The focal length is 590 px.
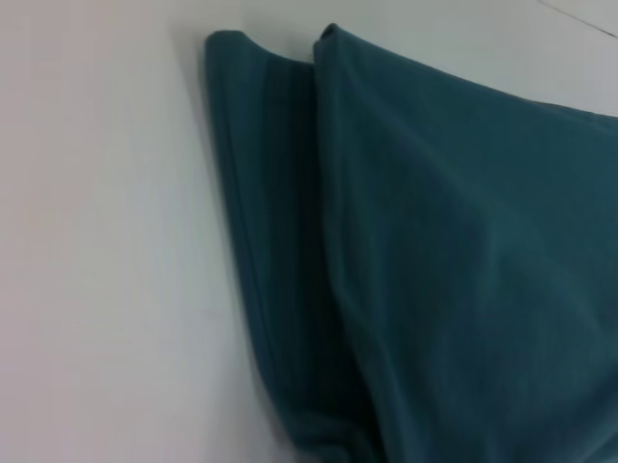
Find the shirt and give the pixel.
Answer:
[463, 252]

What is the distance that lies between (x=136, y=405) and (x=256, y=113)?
0.12 meters

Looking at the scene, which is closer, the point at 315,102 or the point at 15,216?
the point at 15,216

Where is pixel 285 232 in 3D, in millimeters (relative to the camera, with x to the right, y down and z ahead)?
(-7, -1, 226)

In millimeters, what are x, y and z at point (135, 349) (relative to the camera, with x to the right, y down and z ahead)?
(-53, 36, 186)

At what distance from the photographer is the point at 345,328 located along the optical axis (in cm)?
21.7

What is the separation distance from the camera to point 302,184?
0.24 metres

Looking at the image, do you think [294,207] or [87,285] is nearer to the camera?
[87,285]

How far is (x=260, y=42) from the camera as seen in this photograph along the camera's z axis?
10.04 inches

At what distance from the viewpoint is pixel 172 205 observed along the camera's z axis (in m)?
0.21

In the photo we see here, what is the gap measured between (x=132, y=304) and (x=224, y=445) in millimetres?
54

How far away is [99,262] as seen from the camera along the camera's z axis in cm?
18.7

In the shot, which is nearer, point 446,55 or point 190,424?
point 190,424

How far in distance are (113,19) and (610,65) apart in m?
0.37

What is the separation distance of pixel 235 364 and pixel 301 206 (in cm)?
6.7

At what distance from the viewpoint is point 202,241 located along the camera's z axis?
209 millimetres

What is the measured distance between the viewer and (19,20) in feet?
0.66

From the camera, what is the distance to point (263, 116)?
241mm
